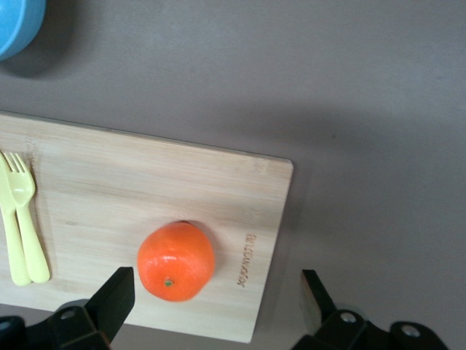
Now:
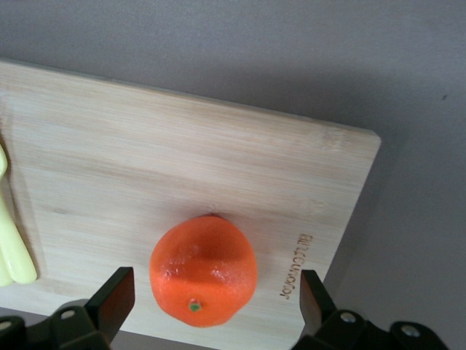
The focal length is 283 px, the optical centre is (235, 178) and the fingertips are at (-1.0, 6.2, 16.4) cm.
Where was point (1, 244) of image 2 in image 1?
[24, 251]
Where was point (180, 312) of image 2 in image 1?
[158, 288]
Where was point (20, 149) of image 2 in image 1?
[45, 179]
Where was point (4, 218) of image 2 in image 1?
[29, 230]
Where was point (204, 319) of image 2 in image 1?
[176, 294]
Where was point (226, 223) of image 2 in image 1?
[192, 227]
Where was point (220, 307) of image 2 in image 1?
[187, 284]
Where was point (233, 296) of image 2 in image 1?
[196, 276]
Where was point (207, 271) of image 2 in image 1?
[177, 258]
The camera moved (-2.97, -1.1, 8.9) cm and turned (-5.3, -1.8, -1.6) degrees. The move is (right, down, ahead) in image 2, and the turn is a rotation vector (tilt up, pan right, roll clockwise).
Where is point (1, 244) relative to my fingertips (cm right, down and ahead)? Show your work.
Same point in image 1: (24, 251)
Lens distortion: small
Without the rotation = (24, 251) rotated by (5.3, 1.8, 1.6) degrees = (40, 217)
Parallax in x = 40 - 1 = 39 px
Pixels from centre = 40 - 235 = -195 px
Depth = (focal length * move right - pixels from centre * move ahead) / parallax = (283 * (-2.97) - (-195) * 8.9) / 39 = (-840.51 - (-1735.5)) / 39 = 894.99 / 39 = 22.9 cm
Right of the camera: about -19.1 cm
Down from the camera: about 5.5 cm
Offset = (right, down, depth) - fingertips = (-19.1, 5.5, 22.9) - (-1.0, 6.2, 16.4) = (-18.1, -0.7, 6.5) cm
Between the fingers? no
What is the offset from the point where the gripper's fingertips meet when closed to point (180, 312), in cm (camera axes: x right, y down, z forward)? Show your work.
Same point in image 1: (158, 288)
Lens distortion: small
Without the rotation = (158, 288) rotated by (5.3, 1.8, 1.6) degrees = (167, 256)
Parallax in y = 256 - 312 = -56 px
Pixels from centre = 256 - 178 = 78 px
Depth = (focal length * move down - pixels from centre * move ahead) / parallax = (283 * (-1.1) - 78 * 8.9) / (-56) = (-311.3 - 694.2) / (-56) = -1005.5 / (-56) = 18.0 cm
Right of the camera = (x - centre x) * depth / focal length = (180 - 235) * 18.0 / 283 = -3.5 cm
Down from the camera = (y - centre y) * depth / focal length = (312 - 178) * 18.0 / 283 = 8.5 cm
Offset = (right, down, depth) - fingertips = (-3.5, 8.5, 18.0) - (-1.0, 6.2, 16.4) = (-2.5, 2.3, 1.6) cm
Between the fingers? no
